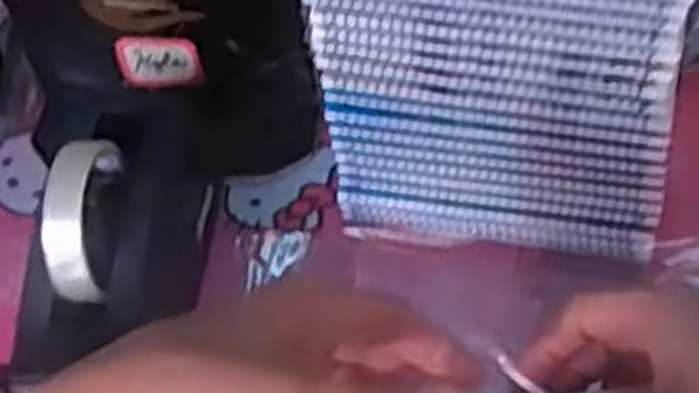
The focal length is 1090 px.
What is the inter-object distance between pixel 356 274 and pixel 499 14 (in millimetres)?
218

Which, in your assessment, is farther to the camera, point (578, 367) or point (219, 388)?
point (578, 367)

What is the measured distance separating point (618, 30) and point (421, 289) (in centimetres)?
23.2

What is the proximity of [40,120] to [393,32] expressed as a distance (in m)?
0.32

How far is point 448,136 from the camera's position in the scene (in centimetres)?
64.0

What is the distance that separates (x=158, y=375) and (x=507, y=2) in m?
0.28

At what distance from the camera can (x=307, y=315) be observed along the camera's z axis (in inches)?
16.01

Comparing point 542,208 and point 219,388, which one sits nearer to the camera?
point 219,388

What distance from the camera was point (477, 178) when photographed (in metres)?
0.66

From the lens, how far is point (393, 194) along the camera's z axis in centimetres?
68.6

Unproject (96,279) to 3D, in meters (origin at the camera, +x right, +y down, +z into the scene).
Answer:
(-0.136, 0.044, 0.615)

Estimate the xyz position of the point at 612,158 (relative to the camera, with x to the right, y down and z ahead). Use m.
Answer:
(0.148, -0.021, 0.605)

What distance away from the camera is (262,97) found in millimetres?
755

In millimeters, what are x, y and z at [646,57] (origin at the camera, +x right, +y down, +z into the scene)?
(151, -70, 539)

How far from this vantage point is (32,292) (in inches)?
24.12

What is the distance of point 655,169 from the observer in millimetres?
603

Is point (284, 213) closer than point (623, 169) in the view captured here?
No

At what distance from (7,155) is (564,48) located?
423 millimetres

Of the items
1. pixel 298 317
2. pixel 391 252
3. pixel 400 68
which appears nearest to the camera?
pixel 298 317

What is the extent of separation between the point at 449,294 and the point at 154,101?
26.4 centimetres

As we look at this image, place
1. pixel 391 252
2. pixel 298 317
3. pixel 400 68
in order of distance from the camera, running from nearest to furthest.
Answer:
1. pixel 298 317
2. pixel 400 68
3. pixel 391 252

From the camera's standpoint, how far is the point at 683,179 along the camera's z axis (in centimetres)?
70.4

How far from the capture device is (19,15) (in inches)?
30.28
